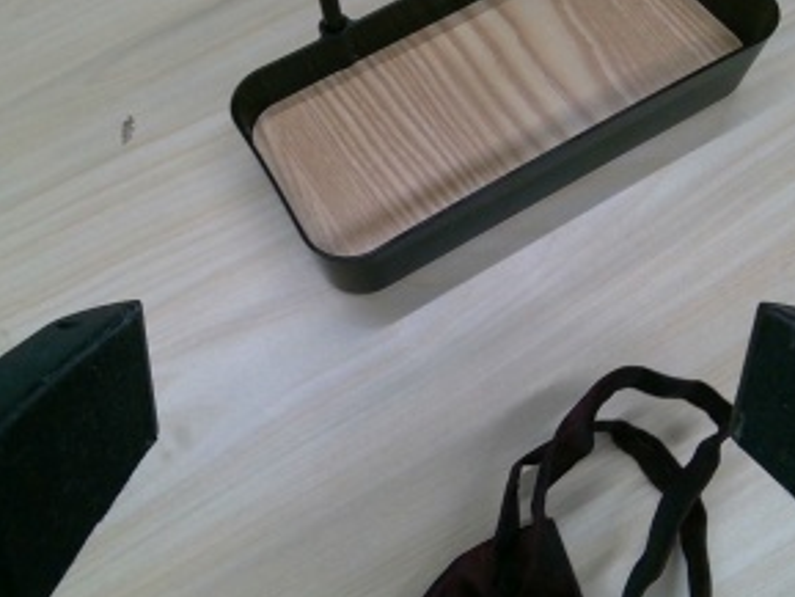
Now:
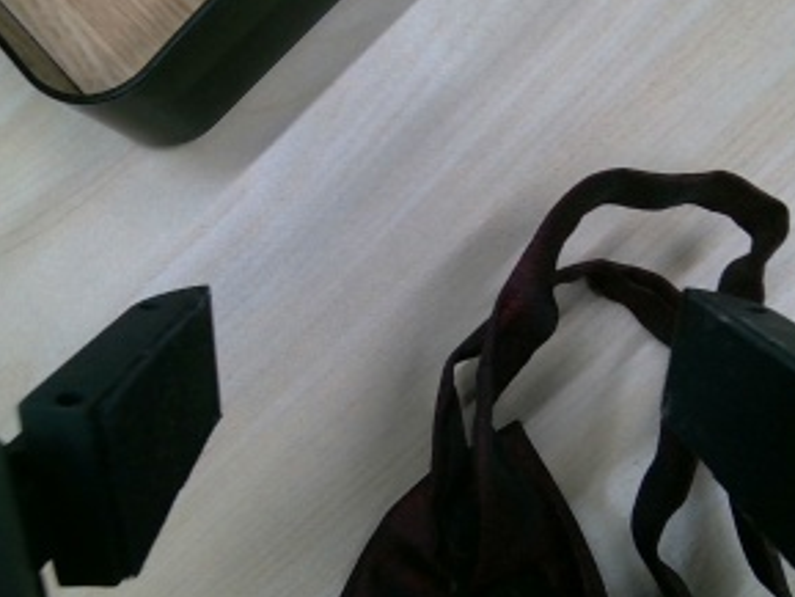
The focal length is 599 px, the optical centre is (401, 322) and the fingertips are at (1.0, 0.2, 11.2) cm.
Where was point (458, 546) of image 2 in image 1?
[505, 583]
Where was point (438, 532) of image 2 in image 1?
[496, 571]
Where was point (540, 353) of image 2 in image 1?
[572, 475]
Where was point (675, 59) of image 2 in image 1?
[684, 313]
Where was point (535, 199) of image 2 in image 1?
[583, 378]
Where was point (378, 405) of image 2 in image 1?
[457, 489]
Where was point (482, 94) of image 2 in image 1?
[560, 308]
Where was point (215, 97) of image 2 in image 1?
[396, 272]
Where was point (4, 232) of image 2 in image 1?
[229, 320]
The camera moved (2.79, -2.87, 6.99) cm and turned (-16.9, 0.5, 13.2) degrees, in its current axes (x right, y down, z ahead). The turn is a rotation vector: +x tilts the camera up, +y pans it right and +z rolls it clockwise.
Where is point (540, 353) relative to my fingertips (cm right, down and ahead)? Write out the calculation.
Match in image 1: (572, 475)
Lens distortion: small
With the camera's turn undone = (572, 475) rotated by (16.9, -0.5, -13.2) degrees = (572, 255)
Parallax in y = 255 - 353 = -98 px
Pixels from centre = 255 - 322 = -67 px
Depth = (focal length * move down - pixels from centre * move ahead) / parallax = (599 * (-2.87) - (-67) * 6.99) / (-98) = (-1719.13 - (-468.33)) / (-98) = -1250.8 / (-98) = 12.8 cm
Right of the camera = (x - centre x) * depth / focal length = (540 - 401) * 12.8 / 599 = 3.0 cm
Down from the camera = (y - centre y) * depth / focal length = (353 - 322) * 12.8 / 599 = 0.7 cm
Offset = (right, down, depth) - fingertips = (3.0, 0.7, 12.8) - (1.0, 0.2, 11.2) = (2.0, 0.5, 1.6) cm
Between the fingers? maybe
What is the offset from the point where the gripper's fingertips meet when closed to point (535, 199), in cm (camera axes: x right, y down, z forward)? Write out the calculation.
Match in image 1: (583, 378)
Lens distortion: small
With the camera's turn undone = (583, 378) rotated by (16.9, -0.5, -13.2) degrees = (570, 157)
Parallax in y = 157 - 199 = -42 px
Pixels from centre = 157 - 322 = -165 px
Depth = (focal length * move down - pixels from centre * move ahead) / parallax = (599 * (-2.87) - (-165) * 6.99) / (-42) = (-1719.13 - (-1153.35)) / (-42) = -565.78 / (-42) = 13.5 cm
Right of the camera = (x - centre x) * depth / focal length = (535 - 401) * 13.5 / 599 = 3.0 cm
Down from the camera = (y - centre y) * depth / focal length = (199 - 322) * 13.5 / 599 = -2.8 cm
Offset = (right, down, depth) - fingertips = (3.0, -2.8, 13.5) - (1.0, 0.2, 11.2) = (2.0, -3.0, 2.3) cm
Between the fingers? no
